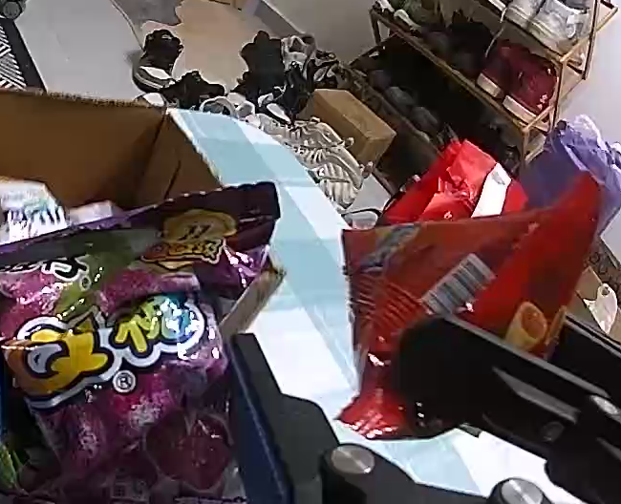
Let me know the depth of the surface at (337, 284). About 53.3 cm.
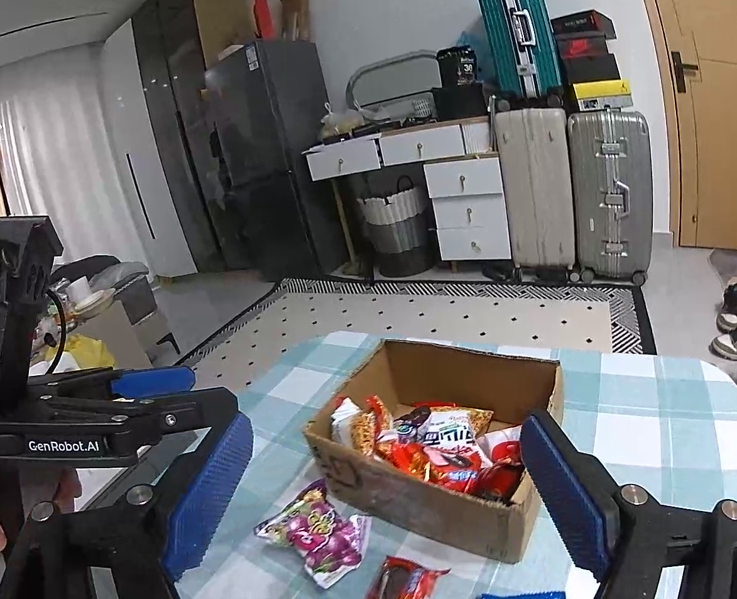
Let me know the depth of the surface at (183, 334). About 202.9 cm.
